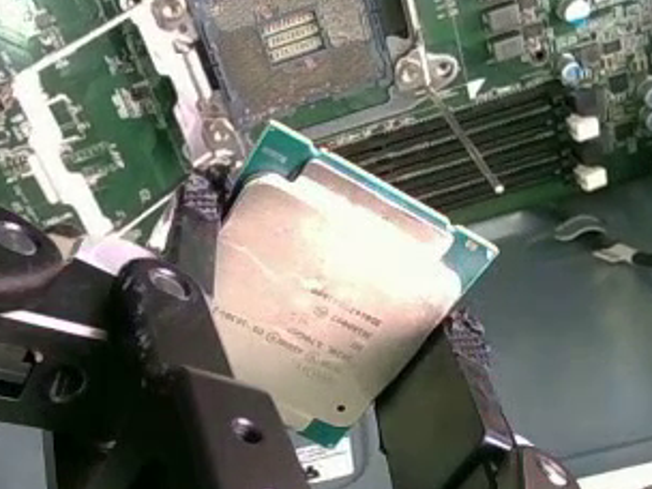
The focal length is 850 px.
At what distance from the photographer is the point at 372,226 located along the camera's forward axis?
0.144 m

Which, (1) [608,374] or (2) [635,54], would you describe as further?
(2) [635,54]

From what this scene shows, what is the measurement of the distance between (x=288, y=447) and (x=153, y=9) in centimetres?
22.9

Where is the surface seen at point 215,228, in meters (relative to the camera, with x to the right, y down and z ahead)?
(-0.018, -0.002, 0.136)

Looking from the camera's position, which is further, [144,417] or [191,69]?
[191,69]

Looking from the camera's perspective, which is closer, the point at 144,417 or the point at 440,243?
the point at 144,417

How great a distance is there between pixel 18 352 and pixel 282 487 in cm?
4.1

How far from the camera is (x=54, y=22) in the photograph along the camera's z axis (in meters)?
0.295

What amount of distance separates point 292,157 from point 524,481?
64 millimetres

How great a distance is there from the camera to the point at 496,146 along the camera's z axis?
323 mm

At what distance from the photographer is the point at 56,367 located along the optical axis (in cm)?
10.4

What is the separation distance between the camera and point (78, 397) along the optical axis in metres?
0.105

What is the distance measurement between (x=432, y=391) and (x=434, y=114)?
188mm

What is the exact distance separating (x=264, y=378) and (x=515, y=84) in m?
0.196

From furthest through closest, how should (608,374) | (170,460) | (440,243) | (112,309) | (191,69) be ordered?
(191,69)
(608,374)
(440,243)
(112,309)
(170,460)

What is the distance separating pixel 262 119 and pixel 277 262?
0.177 metres

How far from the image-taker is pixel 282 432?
3.51 inches

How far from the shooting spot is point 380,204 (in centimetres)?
14.6

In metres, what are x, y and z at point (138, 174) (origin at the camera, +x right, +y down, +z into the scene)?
(-0.072, -0.026, 0.324)

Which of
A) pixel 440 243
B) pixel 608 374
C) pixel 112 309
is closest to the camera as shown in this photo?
pixel 112 309

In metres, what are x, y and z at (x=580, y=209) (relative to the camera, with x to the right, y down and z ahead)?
(0.095, -0.013, 0.331)

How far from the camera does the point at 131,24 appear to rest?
29.6 cm

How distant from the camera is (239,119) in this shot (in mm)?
311
